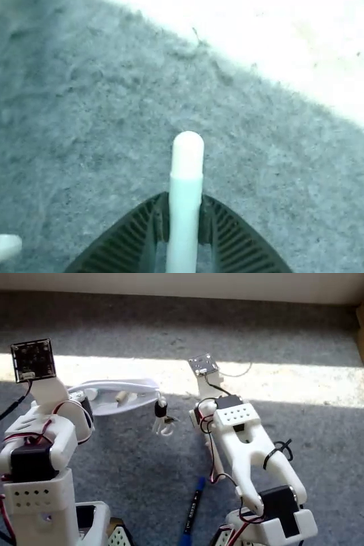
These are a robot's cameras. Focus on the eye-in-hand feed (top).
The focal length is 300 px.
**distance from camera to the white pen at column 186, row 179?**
Close to 12.2 centimetres.

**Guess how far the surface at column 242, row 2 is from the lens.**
The camera is 14.5 centimetres from the surface at column 242, row 2.

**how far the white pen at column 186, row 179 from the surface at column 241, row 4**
I get 8.8 centimetres.

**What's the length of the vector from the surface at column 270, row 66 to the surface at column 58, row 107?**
10.5 centimetres or so.

